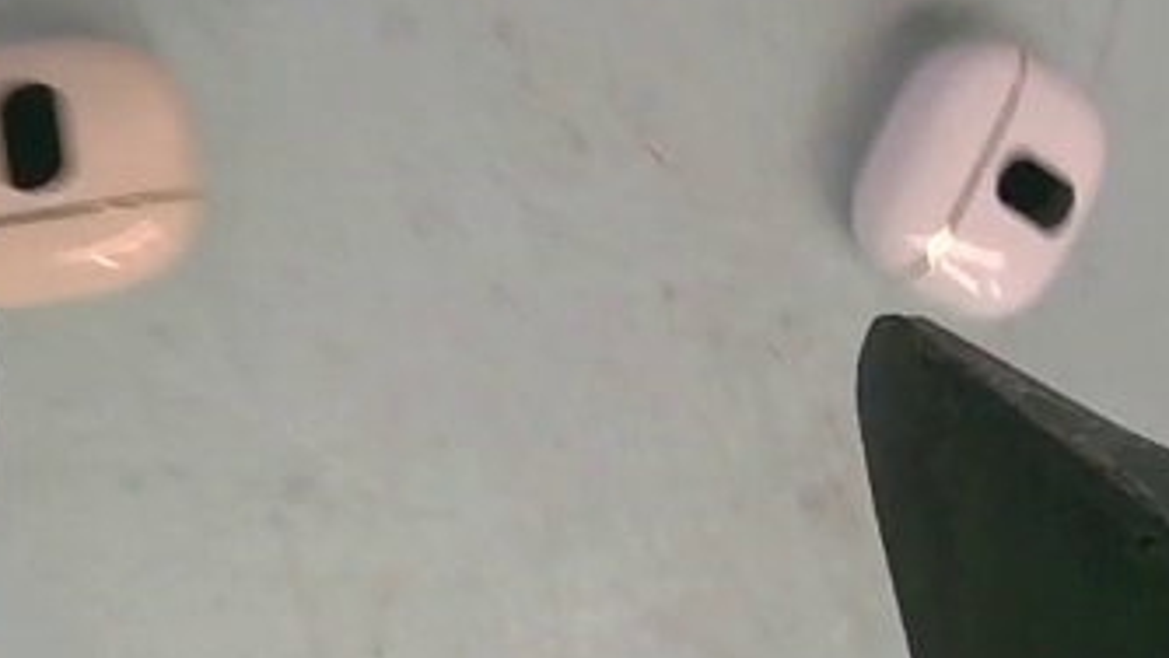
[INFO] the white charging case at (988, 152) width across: 4.4 cm
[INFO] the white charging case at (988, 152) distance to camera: 29.4 cm
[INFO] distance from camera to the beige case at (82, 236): 25.6 cm
